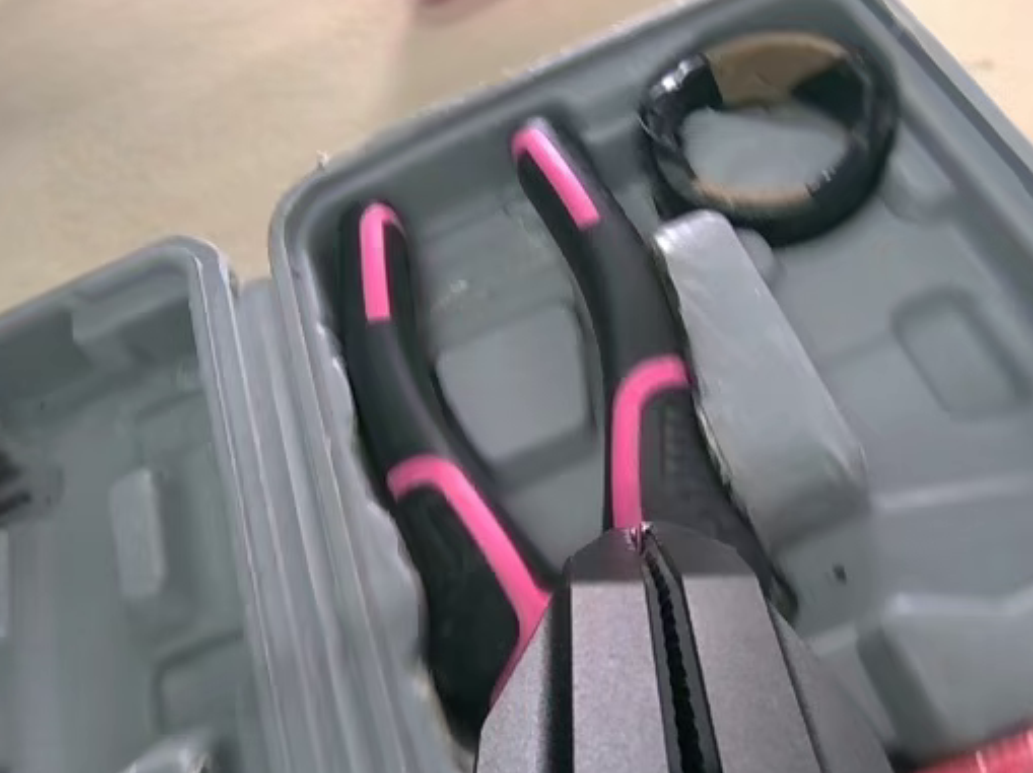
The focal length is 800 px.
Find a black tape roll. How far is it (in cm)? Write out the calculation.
Pixel: (810, 69)
Edge pixels: (643, 100), (883, 162)
Size in the image = sqrt((883 - 643)**2 + (162 - 100)**2) = 248 px
Real size ~ 4.4 cm
Distance from the camera = focal length * real size / size in the image = 800 * 4.4 / 248 = 14.2 cm
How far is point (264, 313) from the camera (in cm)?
14.5
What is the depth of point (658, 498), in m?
0.111
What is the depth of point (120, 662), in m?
0.133
